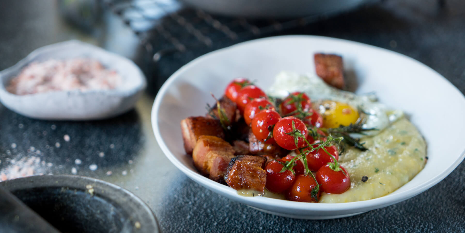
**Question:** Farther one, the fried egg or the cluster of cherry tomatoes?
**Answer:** the fried egg

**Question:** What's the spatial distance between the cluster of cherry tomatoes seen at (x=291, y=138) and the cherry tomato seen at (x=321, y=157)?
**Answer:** 26 millimeters

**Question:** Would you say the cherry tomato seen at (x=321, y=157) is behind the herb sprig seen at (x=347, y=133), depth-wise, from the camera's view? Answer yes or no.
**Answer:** no

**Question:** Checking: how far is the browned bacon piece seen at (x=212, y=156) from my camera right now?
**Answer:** 381 millimeters

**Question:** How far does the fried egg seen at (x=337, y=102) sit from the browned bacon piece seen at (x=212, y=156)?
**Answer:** 141 millimeters

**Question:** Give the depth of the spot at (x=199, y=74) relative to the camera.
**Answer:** 495 millimeters

